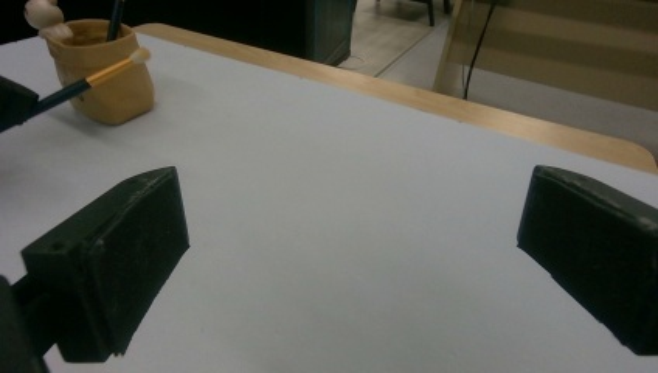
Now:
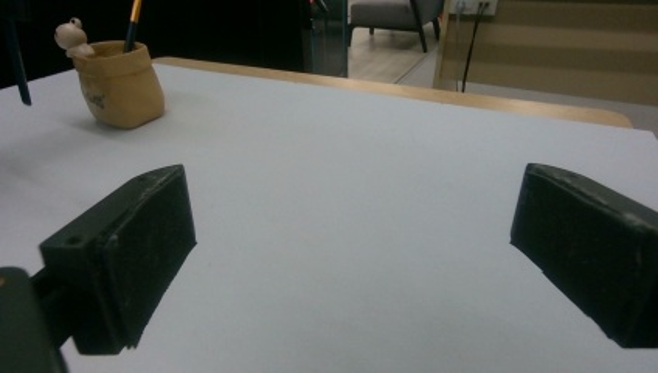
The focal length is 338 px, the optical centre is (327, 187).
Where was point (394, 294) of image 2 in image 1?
out of view
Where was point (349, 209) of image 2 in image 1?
[356, 259]
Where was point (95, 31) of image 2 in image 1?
out of view
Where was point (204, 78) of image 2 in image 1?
[198, 61]
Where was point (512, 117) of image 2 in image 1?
[533, 147]
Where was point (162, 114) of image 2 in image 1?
[150, 108]
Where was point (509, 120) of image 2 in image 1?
[529, 151]
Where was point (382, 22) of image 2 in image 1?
out of view
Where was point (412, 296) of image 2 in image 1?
out of view
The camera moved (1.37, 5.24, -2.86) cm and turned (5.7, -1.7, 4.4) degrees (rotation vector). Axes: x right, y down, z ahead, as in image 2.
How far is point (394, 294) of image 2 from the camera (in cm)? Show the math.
Match in image 1: out of view, so can't triangulate
Estimated depth ≈ 18.5 cm
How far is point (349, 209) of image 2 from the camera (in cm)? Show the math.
Match in image 1: (356, 259)
Lens distortion: small
Without the rotation = (356, 259) rotated by (-5.7, 1.7, -4.4) degrees = (374, 292)
Parallax in y = 292 - 209 = 83 px
Pixels from centre = 292 - 187 = 105 px
Depth = (focal length * move down - pixels from centre * move ahead) / parallax = (338 * 5.24 - 105 * (-2.86)) / 83 = (1771.12 - (-300.3)) / 83 = 2071.42 / 83 = 25.0 cm
